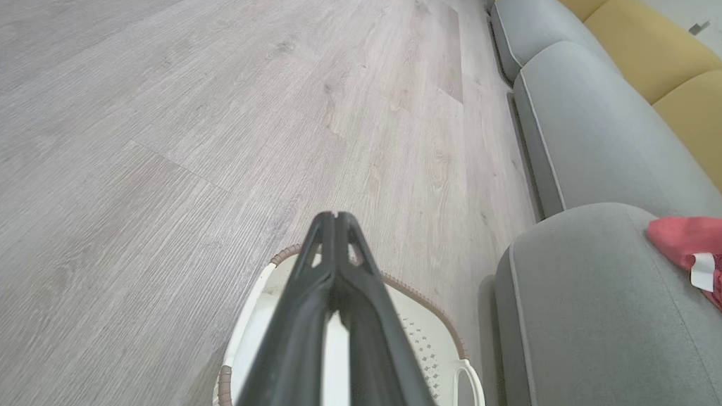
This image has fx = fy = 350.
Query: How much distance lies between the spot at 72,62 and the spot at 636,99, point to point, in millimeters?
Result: 1758
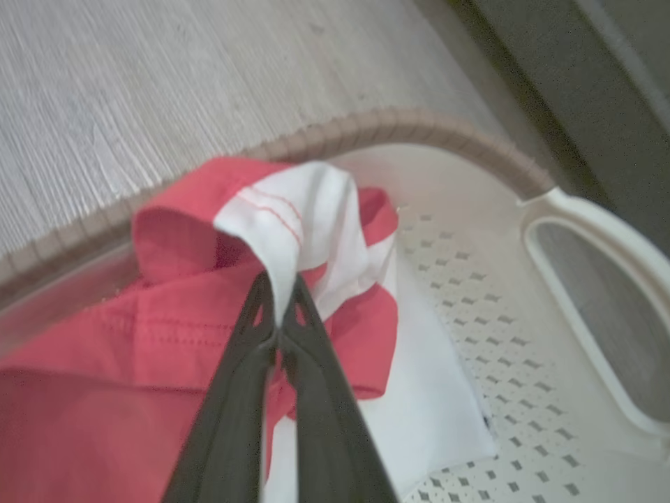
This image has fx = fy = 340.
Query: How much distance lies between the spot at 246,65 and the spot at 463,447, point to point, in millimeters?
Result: 339
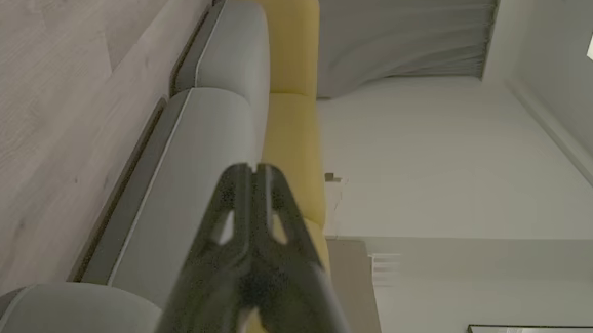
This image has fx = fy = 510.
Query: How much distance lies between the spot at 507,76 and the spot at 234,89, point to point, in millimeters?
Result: 3110
